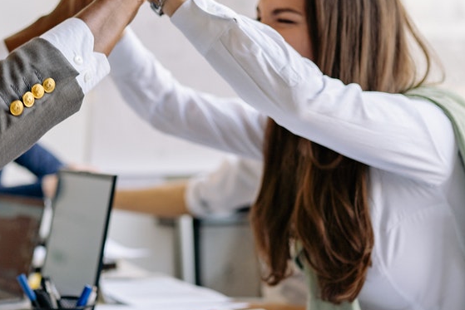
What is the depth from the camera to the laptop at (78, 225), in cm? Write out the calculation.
Opposite edges: (86, 172), (68, 297)
Physical size across the line of sight ≈ 25.9 cm
Size in pixels = √((86 − 68)² + (297 − 172)²) = 126 px
Focal length ≈ 840 px
Depth = focal length × physical size / size in pixels = 840 × 25.9 / 126 = 172.7 cm
